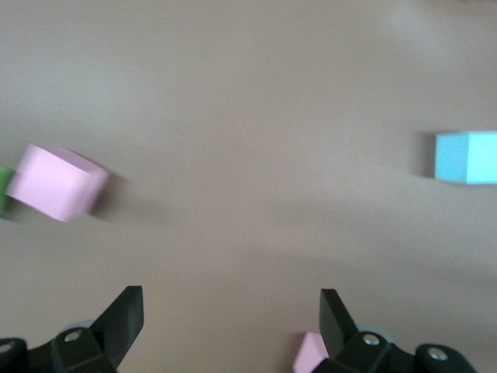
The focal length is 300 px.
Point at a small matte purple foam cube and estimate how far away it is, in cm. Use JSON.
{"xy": [56, 182], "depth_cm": 32.4}
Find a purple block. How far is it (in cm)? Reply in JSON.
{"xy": [313, 353], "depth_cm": 40.6}
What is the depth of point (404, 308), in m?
0.440
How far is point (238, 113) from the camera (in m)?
0.391
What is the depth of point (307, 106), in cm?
39.7
